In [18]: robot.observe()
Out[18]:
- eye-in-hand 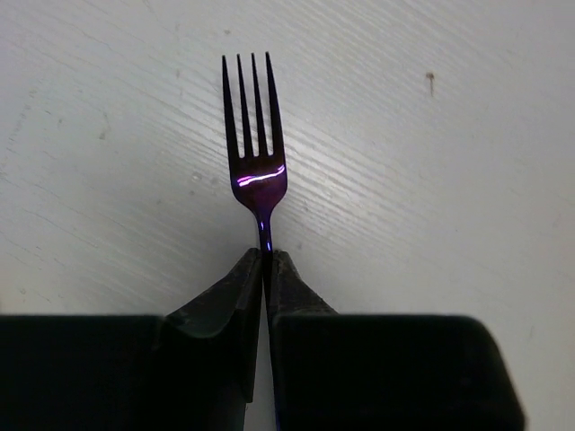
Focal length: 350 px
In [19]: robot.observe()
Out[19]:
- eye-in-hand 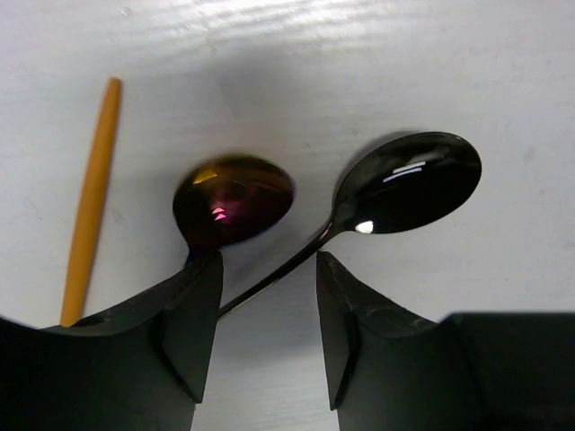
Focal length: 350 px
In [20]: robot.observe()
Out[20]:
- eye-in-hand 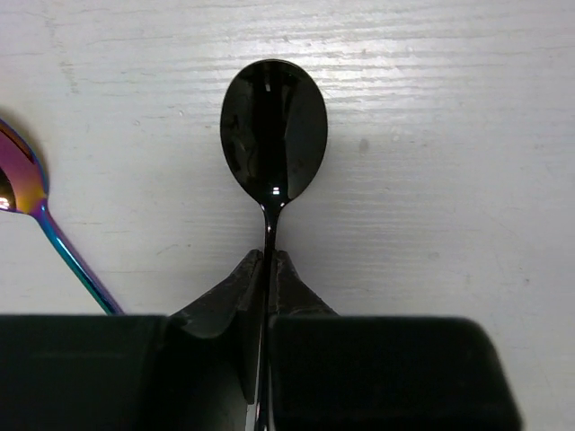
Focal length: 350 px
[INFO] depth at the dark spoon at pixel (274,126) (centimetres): 12.2
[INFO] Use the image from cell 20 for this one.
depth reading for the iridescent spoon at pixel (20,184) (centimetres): 14.5
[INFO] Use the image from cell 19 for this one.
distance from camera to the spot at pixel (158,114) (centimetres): 12.5
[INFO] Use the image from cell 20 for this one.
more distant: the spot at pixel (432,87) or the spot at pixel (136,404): spot at pixel (432,87)
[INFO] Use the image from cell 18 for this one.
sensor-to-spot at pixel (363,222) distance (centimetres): 15.2
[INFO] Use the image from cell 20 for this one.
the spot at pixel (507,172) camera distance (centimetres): 13.7
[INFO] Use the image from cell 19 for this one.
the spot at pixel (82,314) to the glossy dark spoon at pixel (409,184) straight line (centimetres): 15.1
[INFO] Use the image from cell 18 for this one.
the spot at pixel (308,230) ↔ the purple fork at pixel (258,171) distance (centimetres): 3.3
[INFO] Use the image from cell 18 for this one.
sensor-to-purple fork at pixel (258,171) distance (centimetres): 13.9
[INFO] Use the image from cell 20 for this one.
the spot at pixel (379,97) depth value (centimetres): 13.4
